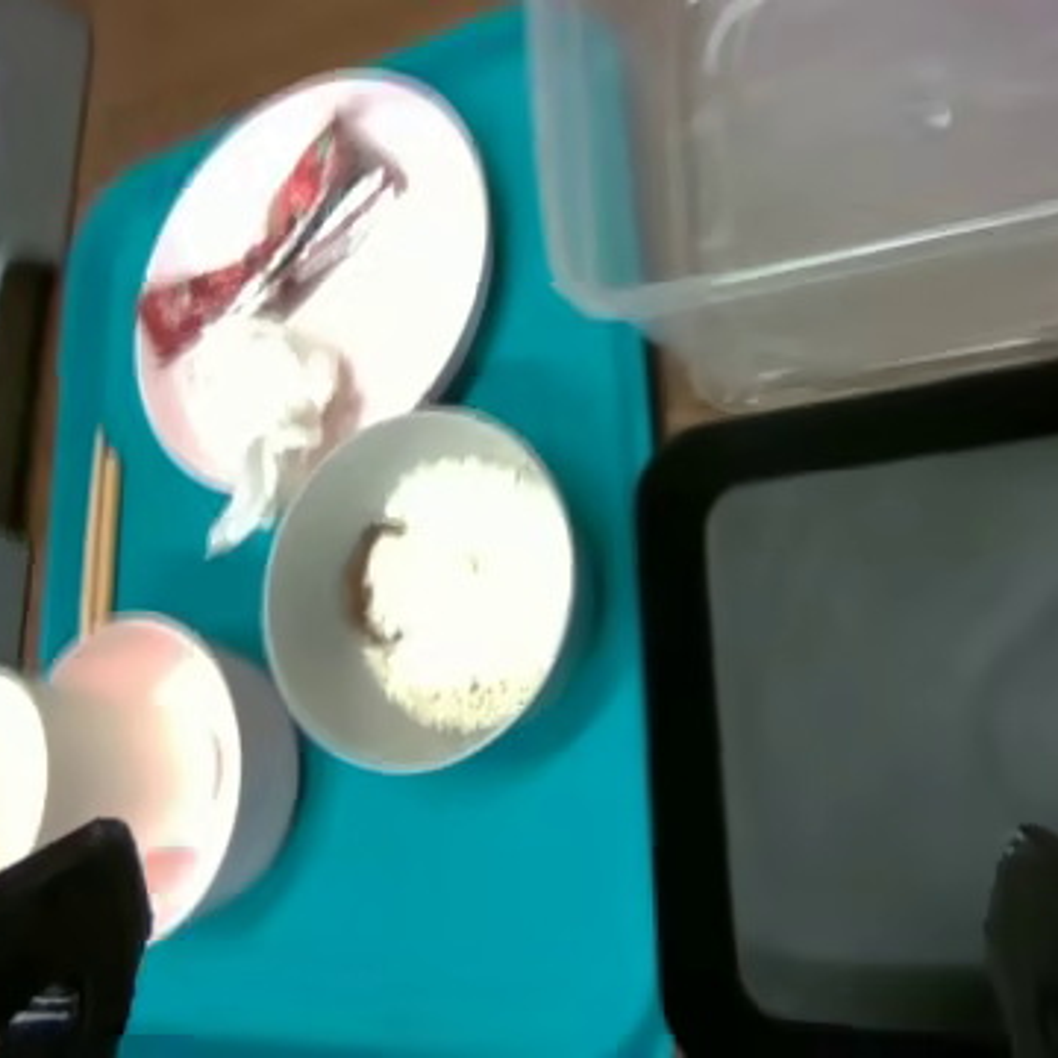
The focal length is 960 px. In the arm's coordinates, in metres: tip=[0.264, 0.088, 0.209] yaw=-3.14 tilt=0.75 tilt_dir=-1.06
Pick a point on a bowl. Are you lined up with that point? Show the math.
Bowl: pixel (345, 709)
Going straight down, the gripper lands at: (858, 775)
Offset right in the picture: about -0.166 m
Offset up in the picture: about 0.018 m
Picture right, in the arm's axes = (cos(yaw), sin(yaw)) = (cos(-3.14), sin(-3.14)) = (-1.000, -0.002)
Picture up, in the arm's axes = (-sin(yaw), cos(yaw)) = (0.002, -1.000)
Move = offset right * picture right + offset up * picture up = -0.166 * (-1.000, -0.002) + 0.018 * (0.002, -1.000) = (0.166, -0.018) m
New position = tip + move = (0.264, 0.088) + (0.166, -0.018) = (0.430, 0.070) m
Distance to move = sqrt(0.166^2 + (-0.018)^2) = 0.167 m
Lined up (within 0.02 m)? 0.167 >= 0.02, so no
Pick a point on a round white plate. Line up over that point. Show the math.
Round white plate: pixel (389, 310)
Going straight down, the gripper lands at: (858, 775)
Offset right in the picture: about -0.174 m
Offset up in the picture: about 0.179 m
Picture right, in the arm's axes = (cos(yaw), sin(yaw)) = (cos(-3.14), sin(-3.14)) = (-1.000, -0.002)
Picture up, in the arm's axes = (-sin(yaw), cos(yaw)) = (0.002, -1.000)
Move = offset right * picture right + offset up * picture up = -0.174 * (-1.000, -0.002) + 0.179 * (0.002, -1.000) = (0.174, -0.179) m
New position = tip + move = (0.264, 0.088) + (0.174, -0.179) = (0.438, -0.091) m
Distance to move = sqrt(0.174^2 + (-0.179)^2) = 0.250 m
Lined up before moving (within 0.02 m)? 0.250 >= 0.02, so no
